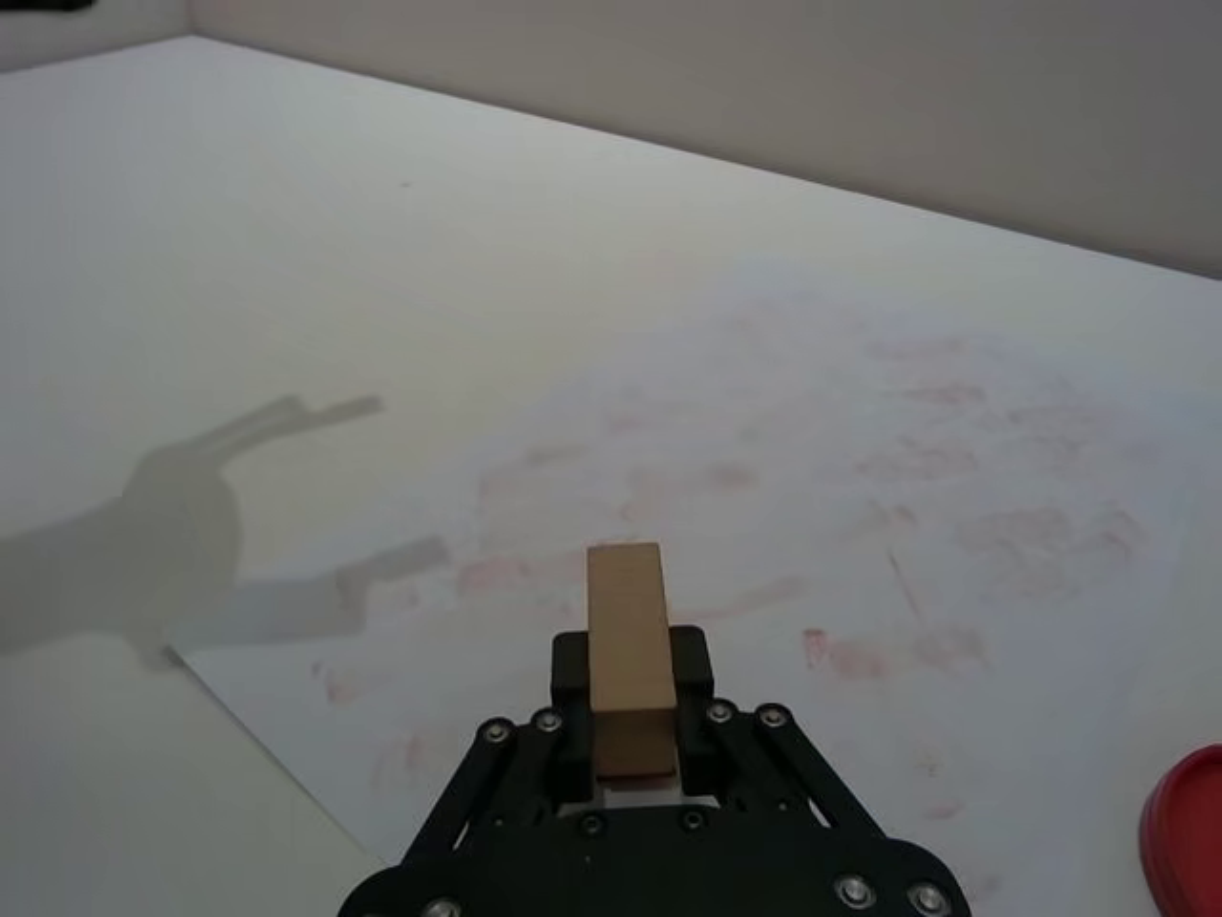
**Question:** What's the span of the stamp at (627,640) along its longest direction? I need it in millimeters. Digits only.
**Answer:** 55

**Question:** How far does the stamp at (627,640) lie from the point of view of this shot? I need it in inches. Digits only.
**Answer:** 6.6

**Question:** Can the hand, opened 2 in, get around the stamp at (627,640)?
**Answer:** Yes.

